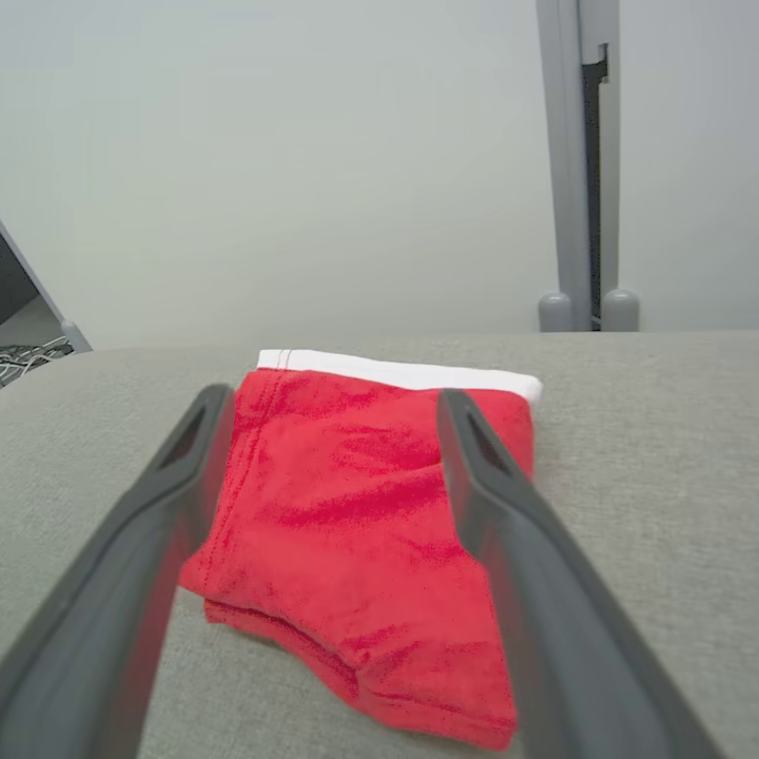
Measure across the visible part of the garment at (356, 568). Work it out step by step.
Physical span ≈ 15.7 cm
Opposite edges: (343, 698), (379, 361)
Span in pixels = √((379 − 343)² + (698 − 361)²) = 339 px
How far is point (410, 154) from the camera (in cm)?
60.1
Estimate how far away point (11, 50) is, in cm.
74.4
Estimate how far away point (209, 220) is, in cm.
78.7
